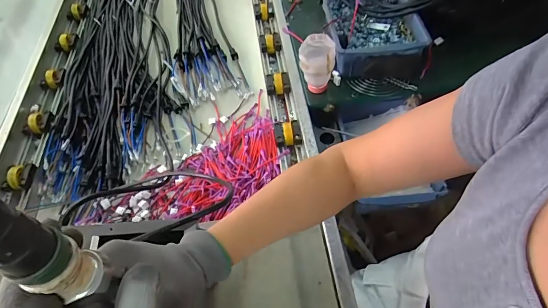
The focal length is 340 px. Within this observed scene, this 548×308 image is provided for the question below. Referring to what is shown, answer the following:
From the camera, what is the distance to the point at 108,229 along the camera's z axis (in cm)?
40.9

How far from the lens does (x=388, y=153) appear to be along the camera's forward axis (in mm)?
360

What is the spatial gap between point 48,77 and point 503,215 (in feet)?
3.202

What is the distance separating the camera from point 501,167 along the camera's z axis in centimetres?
27.1

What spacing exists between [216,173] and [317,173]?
35.3 cm

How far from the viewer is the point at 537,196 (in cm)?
23.9

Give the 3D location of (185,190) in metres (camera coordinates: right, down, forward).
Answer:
(-0.178, 0.073, 0.688)

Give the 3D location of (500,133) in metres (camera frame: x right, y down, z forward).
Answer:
(0.176, -0.016, 0.269)

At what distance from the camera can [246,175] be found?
67.6cm

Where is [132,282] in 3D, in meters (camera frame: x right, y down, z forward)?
(-0.083, 0.075, 0.201)

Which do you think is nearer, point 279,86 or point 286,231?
point 286,231

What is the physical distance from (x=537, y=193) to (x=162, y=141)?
0.696 m

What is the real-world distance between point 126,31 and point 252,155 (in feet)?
1.982

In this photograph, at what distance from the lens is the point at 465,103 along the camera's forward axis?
29.3 centimetres

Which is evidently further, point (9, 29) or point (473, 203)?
point (9, 29)

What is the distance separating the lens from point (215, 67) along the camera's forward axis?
0.908 m

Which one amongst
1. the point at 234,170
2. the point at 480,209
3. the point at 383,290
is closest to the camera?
the point at 480,209

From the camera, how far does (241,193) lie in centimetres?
65.4

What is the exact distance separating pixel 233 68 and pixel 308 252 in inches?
22.10

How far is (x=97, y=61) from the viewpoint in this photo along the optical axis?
913mm

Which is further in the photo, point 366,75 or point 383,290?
point 366,75

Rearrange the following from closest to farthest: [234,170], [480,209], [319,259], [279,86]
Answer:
[480,209] → [319,259] → [234,170] → [279,86]

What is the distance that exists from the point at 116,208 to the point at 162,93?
329 mm
